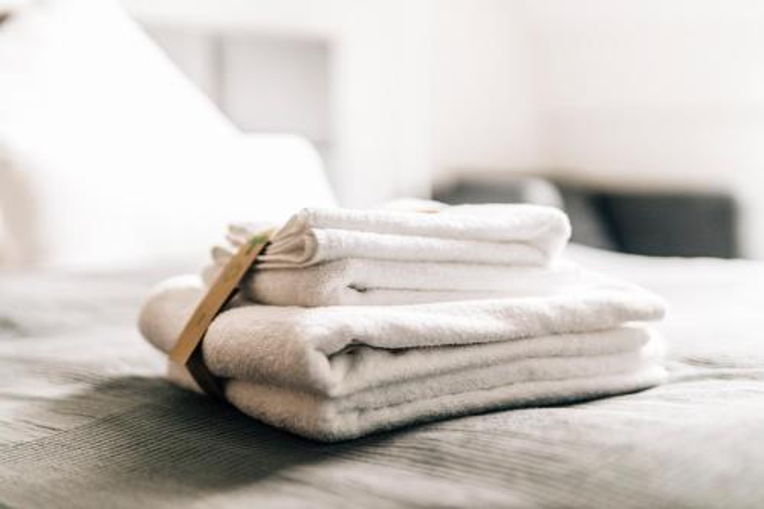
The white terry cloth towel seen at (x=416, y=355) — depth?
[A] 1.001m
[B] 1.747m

[A] 1.001m

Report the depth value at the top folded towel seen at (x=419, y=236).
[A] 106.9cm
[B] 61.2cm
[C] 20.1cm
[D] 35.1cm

[A] 106.9cm

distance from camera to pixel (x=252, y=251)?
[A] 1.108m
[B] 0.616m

[A] 1.108m

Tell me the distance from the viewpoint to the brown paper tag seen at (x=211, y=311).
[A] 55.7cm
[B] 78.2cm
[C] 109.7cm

[C] 109.7cm

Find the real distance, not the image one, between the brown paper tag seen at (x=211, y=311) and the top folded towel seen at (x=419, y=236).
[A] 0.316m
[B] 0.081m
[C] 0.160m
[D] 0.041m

[C] 0.160m

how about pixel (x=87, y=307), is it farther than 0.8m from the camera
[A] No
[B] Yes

[B] Yes

